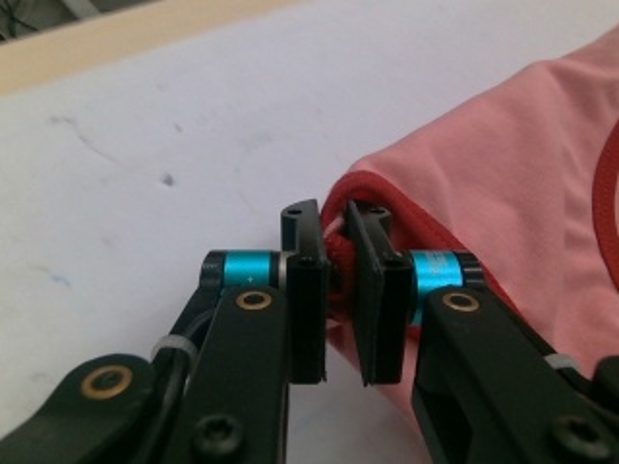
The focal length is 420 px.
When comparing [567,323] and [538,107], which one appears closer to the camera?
[567,323]

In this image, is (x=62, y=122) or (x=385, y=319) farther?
(x=62, y=122)

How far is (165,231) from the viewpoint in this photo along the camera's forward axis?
0.170 metres

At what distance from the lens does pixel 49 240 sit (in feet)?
0.532

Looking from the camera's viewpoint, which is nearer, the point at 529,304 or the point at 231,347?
the point at 231,347

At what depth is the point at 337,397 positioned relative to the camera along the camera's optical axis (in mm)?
140

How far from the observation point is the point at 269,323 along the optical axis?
0.068 metres

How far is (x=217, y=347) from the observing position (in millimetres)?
62

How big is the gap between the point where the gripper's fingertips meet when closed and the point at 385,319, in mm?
32

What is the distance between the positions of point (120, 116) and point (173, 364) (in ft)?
0.571

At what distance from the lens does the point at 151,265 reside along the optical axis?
161 millimetres

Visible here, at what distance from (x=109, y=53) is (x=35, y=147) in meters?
0.079

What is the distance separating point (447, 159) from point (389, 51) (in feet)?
0.349

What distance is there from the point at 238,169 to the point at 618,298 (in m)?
0.169

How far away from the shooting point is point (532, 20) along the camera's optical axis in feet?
0.953

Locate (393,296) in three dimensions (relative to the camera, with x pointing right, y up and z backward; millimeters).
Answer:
(16, -13, -83)

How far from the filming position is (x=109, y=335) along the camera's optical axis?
144 millimetres

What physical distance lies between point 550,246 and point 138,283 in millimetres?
168

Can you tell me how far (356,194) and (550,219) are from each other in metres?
0.104

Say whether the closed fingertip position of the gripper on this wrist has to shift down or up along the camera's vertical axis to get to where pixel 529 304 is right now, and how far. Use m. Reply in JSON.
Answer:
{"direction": "down", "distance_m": 0.021}

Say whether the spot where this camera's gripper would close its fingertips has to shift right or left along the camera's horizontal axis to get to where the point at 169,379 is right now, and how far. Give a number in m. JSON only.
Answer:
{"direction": "left", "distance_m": 0.026}

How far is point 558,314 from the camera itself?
17.1cm

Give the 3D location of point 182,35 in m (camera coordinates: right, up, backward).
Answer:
(-0.075, 0.117, -0.246)

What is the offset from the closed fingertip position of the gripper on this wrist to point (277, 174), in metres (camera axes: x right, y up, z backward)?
(-0.020, 0.033, -0.077)

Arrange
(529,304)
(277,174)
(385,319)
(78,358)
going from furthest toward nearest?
(277,174) → (529,304) → (78,358) → (385,319)

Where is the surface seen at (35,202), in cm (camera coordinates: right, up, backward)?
(-11.5, 1.3, -17.2)

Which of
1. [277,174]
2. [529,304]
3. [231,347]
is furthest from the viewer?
[277,174]
